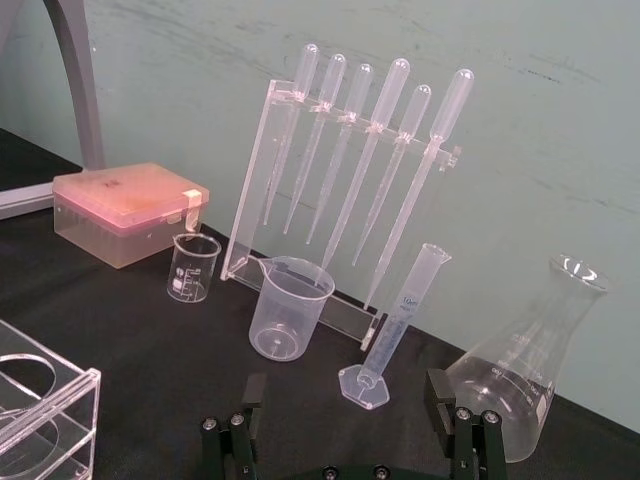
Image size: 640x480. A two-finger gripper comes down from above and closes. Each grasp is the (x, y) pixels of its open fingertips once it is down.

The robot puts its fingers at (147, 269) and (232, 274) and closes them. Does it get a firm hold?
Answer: No

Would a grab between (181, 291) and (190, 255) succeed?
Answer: No

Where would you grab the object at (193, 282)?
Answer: [[171, 250], [209, 301]]

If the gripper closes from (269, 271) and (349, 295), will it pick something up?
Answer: No

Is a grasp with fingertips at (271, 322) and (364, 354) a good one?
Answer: No

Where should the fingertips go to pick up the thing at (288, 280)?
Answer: [[243, 287], [332, 316]]

